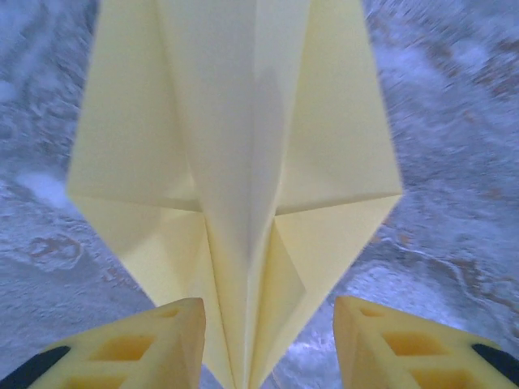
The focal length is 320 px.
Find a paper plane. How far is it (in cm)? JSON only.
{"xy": [236, 162], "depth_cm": 10.1}
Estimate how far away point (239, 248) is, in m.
0.106
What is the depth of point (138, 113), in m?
0.107
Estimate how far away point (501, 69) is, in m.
0.142
